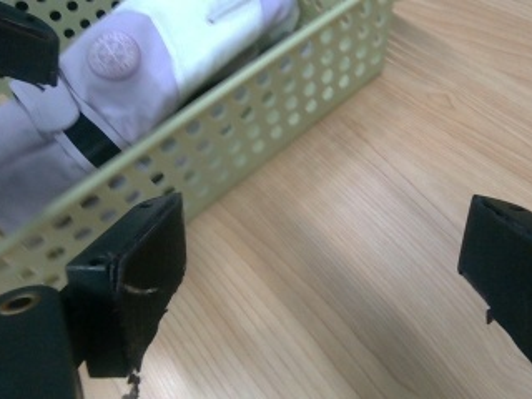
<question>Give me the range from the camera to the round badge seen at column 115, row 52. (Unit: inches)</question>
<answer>8.4</answer>
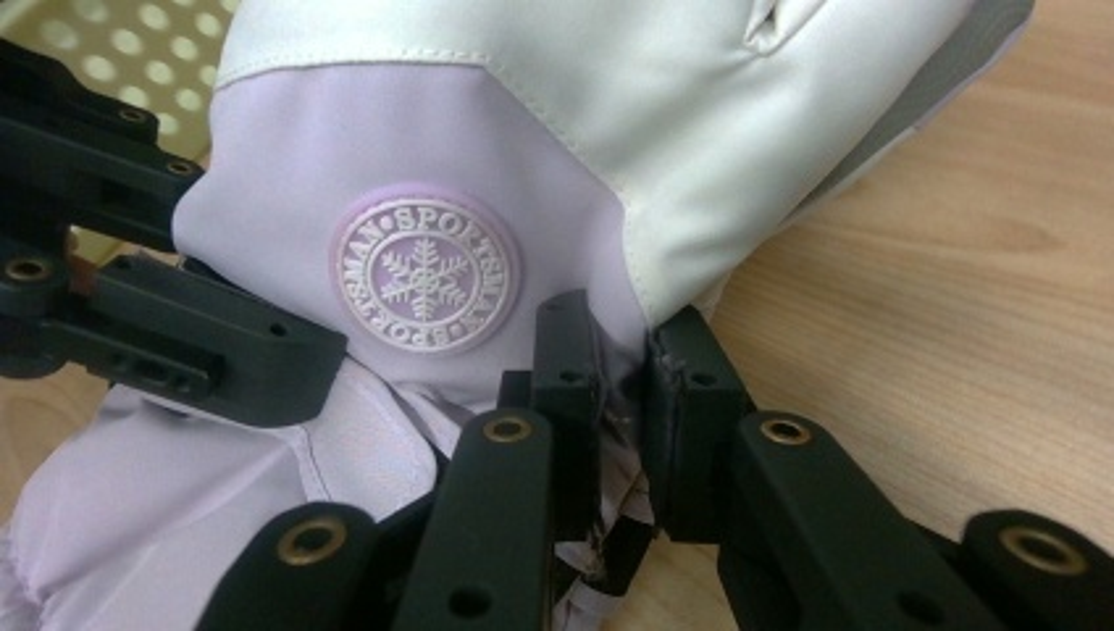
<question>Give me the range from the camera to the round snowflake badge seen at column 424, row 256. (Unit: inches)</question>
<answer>3.6</answer>
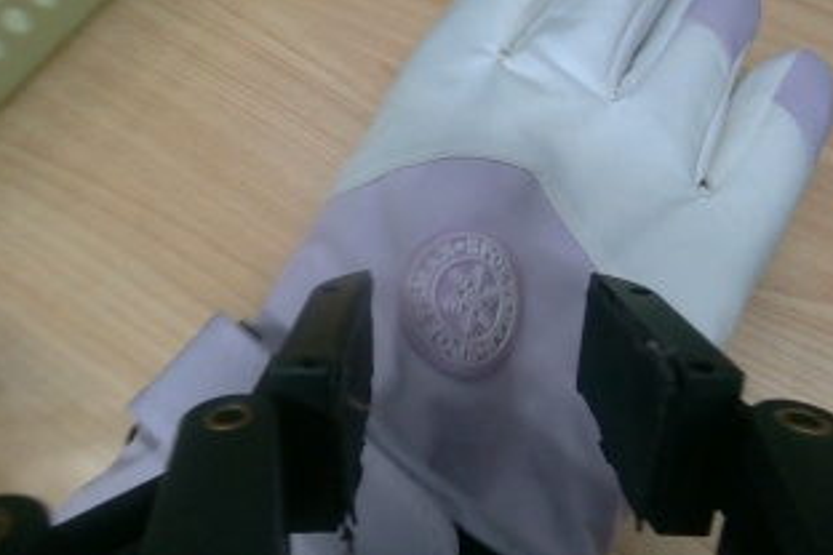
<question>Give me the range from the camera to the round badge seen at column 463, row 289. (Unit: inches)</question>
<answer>4.3</answer>
